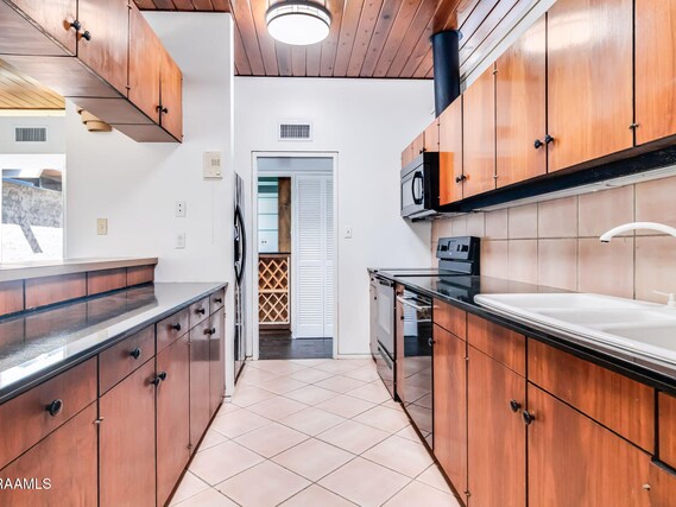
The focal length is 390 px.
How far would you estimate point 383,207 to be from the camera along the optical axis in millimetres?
3608

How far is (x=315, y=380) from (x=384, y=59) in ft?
8.79

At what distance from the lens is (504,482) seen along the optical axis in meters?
1.18

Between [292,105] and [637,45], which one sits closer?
[637,45]

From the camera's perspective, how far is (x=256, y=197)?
138 inches

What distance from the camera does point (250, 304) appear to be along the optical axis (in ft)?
11.4

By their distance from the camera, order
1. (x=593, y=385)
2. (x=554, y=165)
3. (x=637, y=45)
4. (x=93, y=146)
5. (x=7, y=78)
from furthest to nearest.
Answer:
(x=7, y=78) > (x=93, y=146) > (x=554, y=165) > (x=637, y=45) > (x=593, y=385)

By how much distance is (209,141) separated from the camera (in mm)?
2599

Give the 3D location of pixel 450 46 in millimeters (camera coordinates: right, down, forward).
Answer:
(817, -1501, 2826)

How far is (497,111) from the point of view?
1.78 meters

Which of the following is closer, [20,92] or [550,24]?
[550,24]

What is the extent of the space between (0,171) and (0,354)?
4.56 m

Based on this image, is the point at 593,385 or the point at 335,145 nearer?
the point at 593,385

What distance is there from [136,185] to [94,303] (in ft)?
4.00

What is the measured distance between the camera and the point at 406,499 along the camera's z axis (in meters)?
1.61

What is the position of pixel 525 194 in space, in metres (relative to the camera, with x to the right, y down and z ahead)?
(0.88, -0.28, 1.84)

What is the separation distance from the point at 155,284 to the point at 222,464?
46.7 inches

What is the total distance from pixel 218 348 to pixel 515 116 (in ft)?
6.64

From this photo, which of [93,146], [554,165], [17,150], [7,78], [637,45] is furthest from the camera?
[17,150]

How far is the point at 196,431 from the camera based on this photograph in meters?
1.89

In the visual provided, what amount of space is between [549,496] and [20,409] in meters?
1.18

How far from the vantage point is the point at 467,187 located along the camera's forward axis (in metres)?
2.14

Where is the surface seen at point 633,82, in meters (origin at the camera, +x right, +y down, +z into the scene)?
(0.77, -0.45, 1.03)
